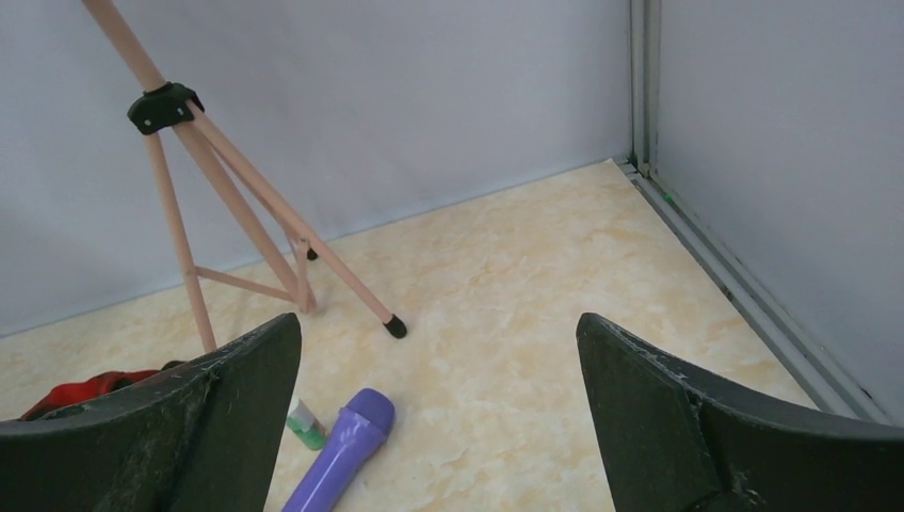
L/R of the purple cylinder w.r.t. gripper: left
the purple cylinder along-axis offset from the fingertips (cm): 6.8
